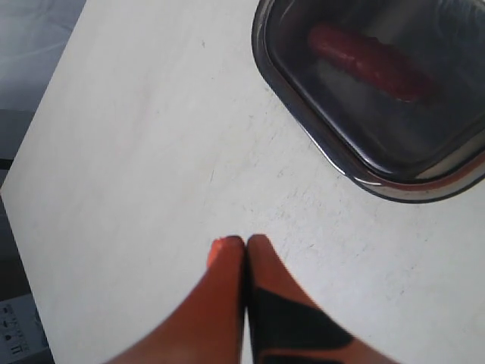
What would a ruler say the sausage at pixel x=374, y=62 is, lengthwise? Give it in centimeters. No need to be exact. 9 centimetres
